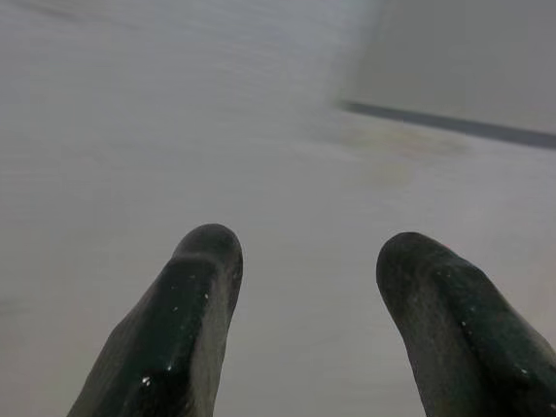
The camera's distance to the spot at pixel (242, 85) comes out to 0.244 m.
From the lens, the spot at pixel (407, 156) is about 0.285 m away.
The spot at pixel (216, 55) lies at roughly 0.233 m from the camera.
The picture puts the spot at pixel (129, 16) at a depth of 0.215 m.
Taking depth into account, the spot at pixel (308, 65) and the spot at pixel (242, 85) are 0.042 m apart.
Comparing the spot at pixel (268, 110) and the spot at pixel (431, 278), the smaller distance from the camera belongs to the spot at pixel (431, 278).
Relative to the camera, the spot at pixel (308, 65) sits at a depth of 0.243 m.
The 3D distance between the spot at pixel (268, 110) and the spot at pixel (431, 278) comes to 0.197 m.
